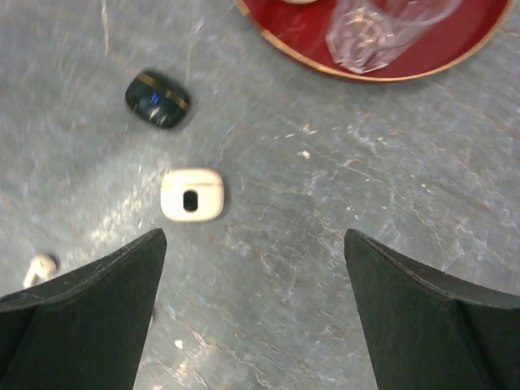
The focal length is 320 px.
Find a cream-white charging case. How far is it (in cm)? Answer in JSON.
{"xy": [192, 192], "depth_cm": 26.3}
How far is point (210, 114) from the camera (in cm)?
29.6
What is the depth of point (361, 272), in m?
0.127
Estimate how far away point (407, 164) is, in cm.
30.3
